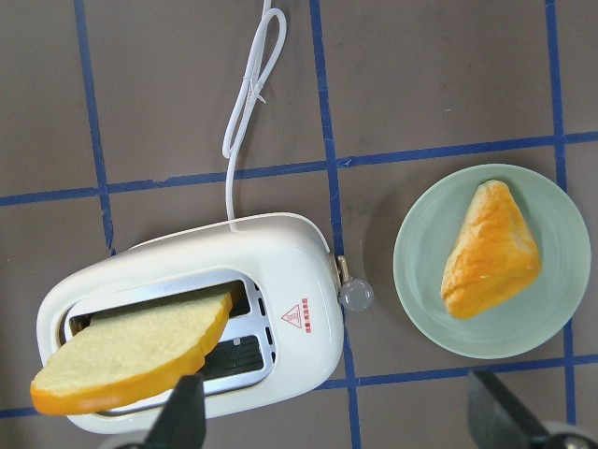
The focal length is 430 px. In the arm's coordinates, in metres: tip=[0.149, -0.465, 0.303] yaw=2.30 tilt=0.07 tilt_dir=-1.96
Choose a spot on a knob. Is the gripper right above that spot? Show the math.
Knob: at (357, 295)
Where the gripper would land: (325, 301)
Error right in the image ≈ 0.025 m
Error up in the image ≈ 0.001 m
Image right, in the arm's axes = (cos(yaw), sin(yaw)) = (cos(2.30), sin(2.30)) = (-0.666, 0.746)
Image up, in the arm's axes = (-sin(yaw), cos(yaw)) = (-0.746, -0.666)
Move = error right × image right + error up × image up = 0.025 × (-0.666, 0.746) + 0.001 × (-0.746, -0.666) = (-0.017, 0.018) m
Goal = tip + move = (0.149, -0.465) + (-0.017, 0.018) = (0.132, -0.447) m
Length of the move = √((-0.017)² + 0.018²) = 0.025 m
Lined up (within 0.02 m)? 0.025 ≥ 0.02, so no
